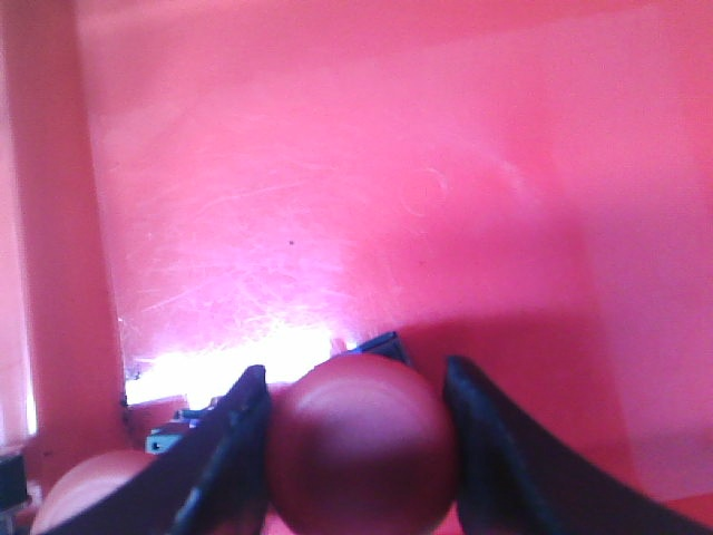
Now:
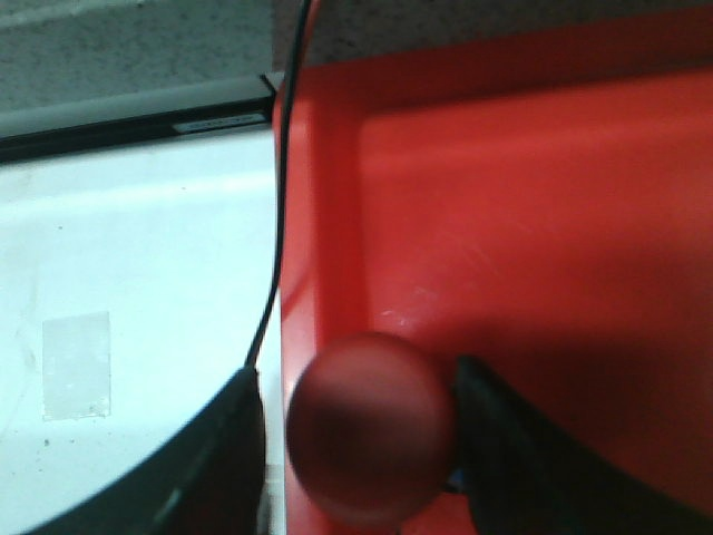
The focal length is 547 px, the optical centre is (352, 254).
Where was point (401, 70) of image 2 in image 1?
out of view
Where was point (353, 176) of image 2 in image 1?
[70, 39]
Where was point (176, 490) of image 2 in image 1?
on the gripper
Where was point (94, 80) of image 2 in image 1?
out of view
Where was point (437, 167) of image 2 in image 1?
[156, 25]
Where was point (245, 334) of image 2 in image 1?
out of view
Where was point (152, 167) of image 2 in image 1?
out of view
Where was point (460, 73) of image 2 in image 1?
out of view
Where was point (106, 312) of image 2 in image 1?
out of view
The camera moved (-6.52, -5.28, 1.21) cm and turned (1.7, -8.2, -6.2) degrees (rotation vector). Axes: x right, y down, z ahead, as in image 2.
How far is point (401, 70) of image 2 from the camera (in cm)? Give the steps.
Match in image 1: out of view, so can't triangulate
Estimated depth ~ 18.6 cm
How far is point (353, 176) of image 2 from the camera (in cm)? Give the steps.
Match in image 1: (70, 39)
Lens distortion: small
Without the rotation = (70, 39) rotated by (-1.7, 8.2, 6.2) degrees = (187, 46)
Disparity in x = 187 - 353 = -166 px
Pixels from centre = 187 - 352 = -165 px
Depth = (focal length * move right - pixels from centre * move ahead) / disparity = (547 * (-6.52) - (-165) * 1.21) / (-166) = (-3566.44 - (-199.65)) / (-166) = -3366.79 / (-166) = 20.3 cm
